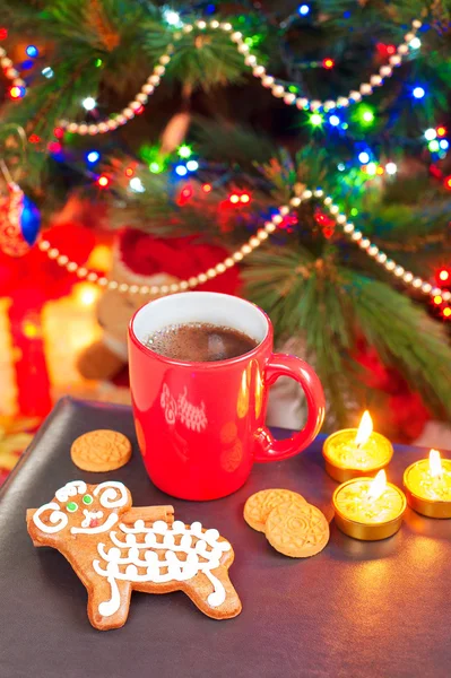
Query: I'd like the real length of the gingerbread sheep cookie at 133,550, please.
Result: 0.113 meters
Query: The gold tea light candle at 356,451: how wide?
Result: 0.037 meters
Query: Work out how far the gold tea light candle at 356,451 is from the camera's viewpoint.
Result: 0.644 meters
